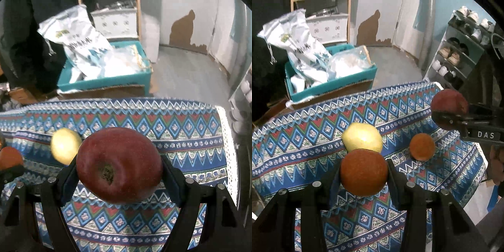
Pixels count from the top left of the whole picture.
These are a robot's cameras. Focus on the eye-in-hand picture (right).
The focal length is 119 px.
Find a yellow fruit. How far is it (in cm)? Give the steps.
Location: (363, 138)
Edges: (341, 137), (382, 138)
Span in the image = √((382 − 341)² + (138 − 137)²) = 41 px
Real span ≈ 7.8 cm
Distance = focal length × real span / span in the image = 119 × 7.8 / 41 = 22.6 cm
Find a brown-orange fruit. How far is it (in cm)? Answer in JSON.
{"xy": [363, 172], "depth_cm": 8.7}
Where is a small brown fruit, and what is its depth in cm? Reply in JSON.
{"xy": [421, 146], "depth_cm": 22.7}
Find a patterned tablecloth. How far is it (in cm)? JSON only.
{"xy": [286, 147], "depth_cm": 21.2}
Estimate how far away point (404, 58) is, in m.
1.279
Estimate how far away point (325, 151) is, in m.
0.238
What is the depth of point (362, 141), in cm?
20.6
